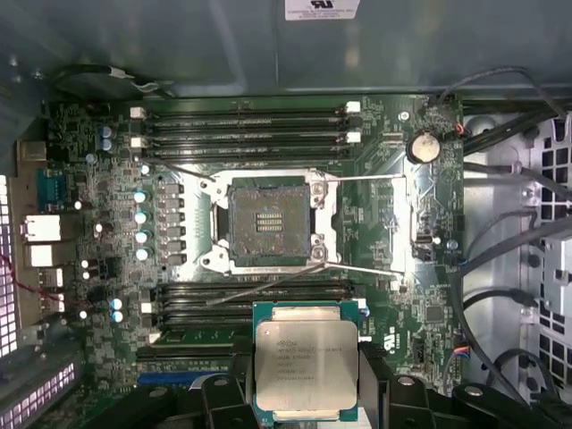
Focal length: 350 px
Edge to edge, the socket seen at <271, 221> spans 9 centimeters.
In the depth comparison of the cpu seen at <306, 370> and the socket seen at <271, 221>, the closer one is the cpu.
